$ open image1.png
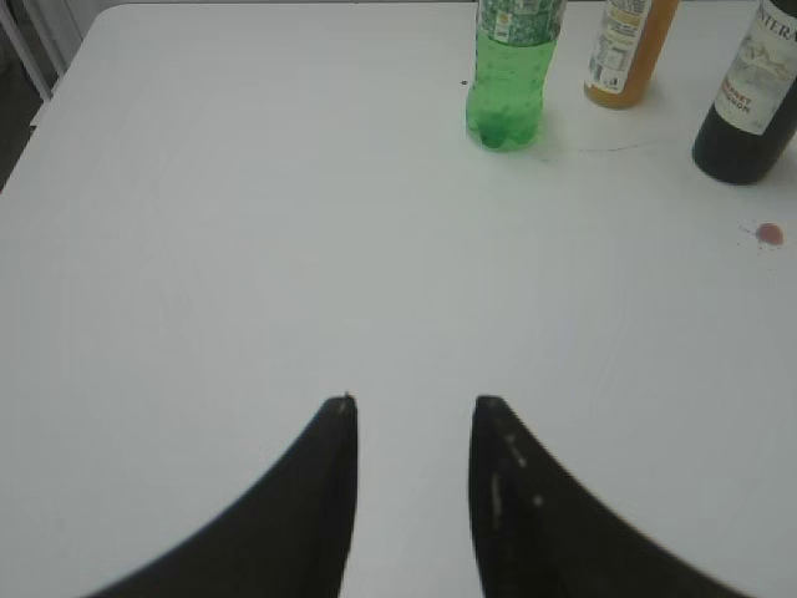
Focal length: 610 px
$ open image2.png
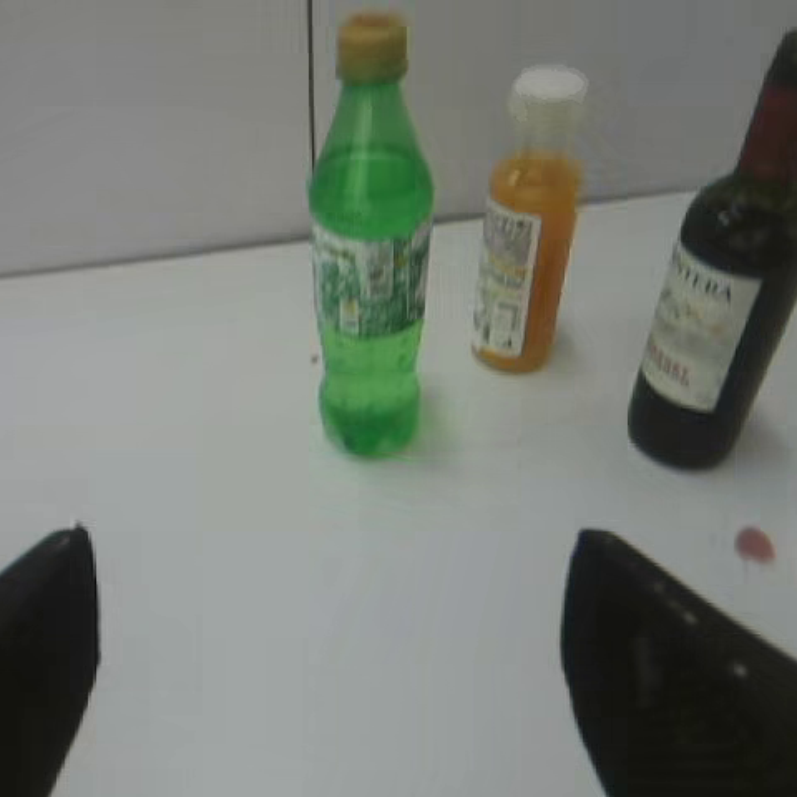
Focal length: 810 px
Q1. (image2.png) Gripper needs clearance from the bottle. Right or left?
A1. left

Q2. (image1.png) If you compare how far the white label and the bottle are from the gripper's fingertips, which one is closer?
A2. the bottle

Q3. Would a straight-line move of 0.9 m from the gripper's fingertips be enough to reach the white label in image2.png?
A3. yes

